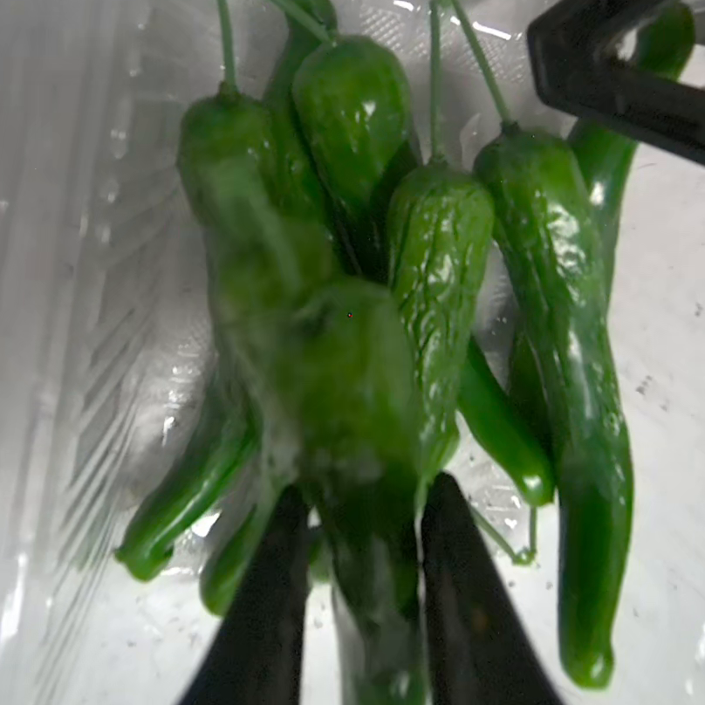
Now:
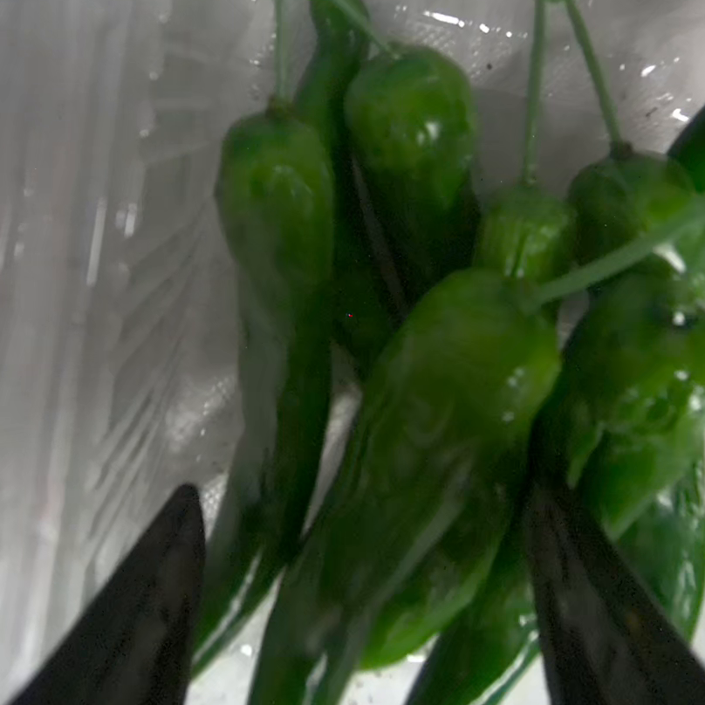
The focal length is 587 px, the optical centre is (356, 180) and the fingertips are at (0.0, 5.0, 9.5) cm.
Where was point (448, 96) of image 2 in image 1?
[382, 78]
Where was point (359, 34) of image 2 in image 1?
[299, 26]
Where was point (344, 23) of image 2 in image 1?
[290, 14]
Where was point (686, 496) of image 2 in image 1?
[606, 409]
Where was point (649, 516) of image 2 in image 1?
[582, 429]
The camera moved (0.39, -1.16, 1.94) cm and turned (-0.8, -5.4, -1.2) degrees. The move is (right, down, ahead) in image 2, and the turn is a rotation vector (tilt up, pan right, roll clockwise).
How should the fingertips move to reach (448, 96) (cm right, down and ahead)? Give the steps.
In image 1: (382, 78)
Lens distortion: small, but non-square pixels can throw off triangulation
Depth by eye ≈ 9.2 cm
Right of the camera = (x - centre x) * depth / focal length = (448 - 356) * 9.2 / 587 = 1.4 cm
Down from the camera = (y - centre y) * depth / focal length = (96 - 180) * 9.2 / 587 = -1.3 cm
From the fingertips = (right, down, depth) - fingertips = (1.4, -1.3, 9.2) - (0.0, 5.0, 9.5) = (1.4, -6.3, -0.3) cm
If I closed now, would that point be between the fingertips? no
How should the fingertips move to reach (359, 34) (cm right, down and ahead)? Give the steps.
In image 1: (299, 26)
Lens distortion: small, but non-square pixels can throw off triangulation
Depth by eye ≈ 10.5 cm
Right of the camera ≈ 0.1 cm
Down from the camera ≈ -2.4 cm
From the fingertips = (right, down, depth) - fingertips = (0.1, -2.4, 10.5) - (0.0, 5.0, 9.5) = (0.1, -7.4, 1.0) cm
If I closed now, would that point be between the fingertips? no
